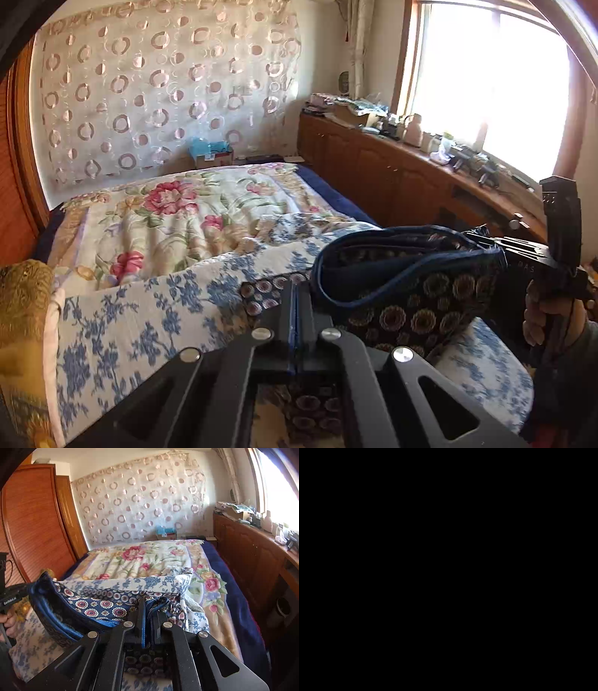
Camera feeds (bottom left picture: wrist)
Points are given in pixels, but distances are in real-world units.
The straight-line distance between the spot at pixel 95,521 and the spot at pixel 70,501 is 0.7 metres.
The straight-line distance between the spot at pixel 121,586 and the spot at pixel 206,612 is 0.4 metres.
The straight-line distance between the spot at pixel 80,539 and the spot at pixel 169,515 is 1.8 metres.
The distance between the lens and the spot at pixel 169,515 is 1.7 metres.
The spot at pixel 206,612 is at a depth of 0.5 metres.
